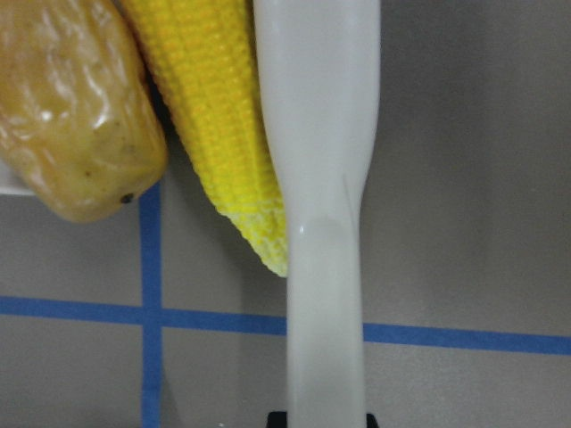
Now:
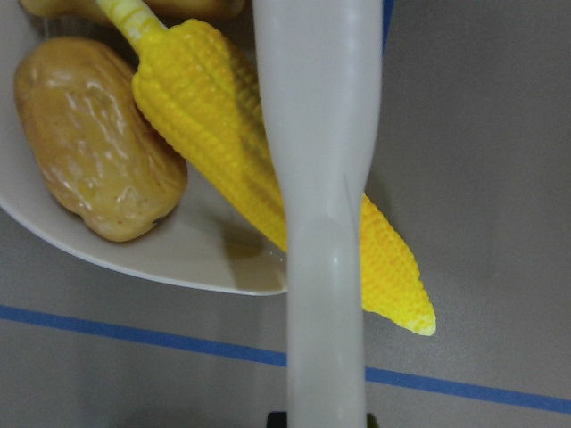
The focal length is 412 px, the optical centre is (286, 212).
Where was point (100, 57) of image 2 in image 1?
out of view
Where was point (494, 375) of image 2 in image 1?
[365, 306]
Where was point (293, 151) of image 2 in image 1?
moved
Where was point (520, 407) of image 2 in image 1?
[404, 345]
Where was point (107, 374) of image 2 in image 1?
out of view
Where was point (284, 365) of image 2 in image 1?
[113, 321]
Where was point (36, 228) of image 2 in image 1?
out of view
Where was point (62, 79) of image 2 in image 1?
out of view
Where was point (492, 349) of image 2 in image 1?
hidden
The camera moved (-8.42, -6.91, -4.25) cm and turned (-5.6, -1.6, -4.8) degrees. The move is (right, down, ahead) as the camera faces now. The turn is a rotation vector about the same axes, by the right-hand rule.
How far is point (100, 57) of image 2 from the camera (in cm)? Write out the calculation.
Same point in image 1: out of view, so can't triangulate
Estimated depth ≈ 17.4 cm
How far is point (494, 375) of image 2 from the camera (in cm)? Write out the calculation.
Same point in image 1: (365, 306)
Lens distortion: small
Without the rotation = (365, 306) rotated by (5.6, 1.6, 4.8) degrees = (369, 271)
Parallax in x = 369 - 494 = -125 px
Pixels from centre = 369 - 286 = 83 px
Depth = (focal length × move right - pixels from centre × move ahead) / parallax = (412 × (-8.42) - 83 × (-4.25)) / (-125) = (-3469.04 - (-352.75)) / (-125) = -3116.29 / (-125) = 24.9 cm
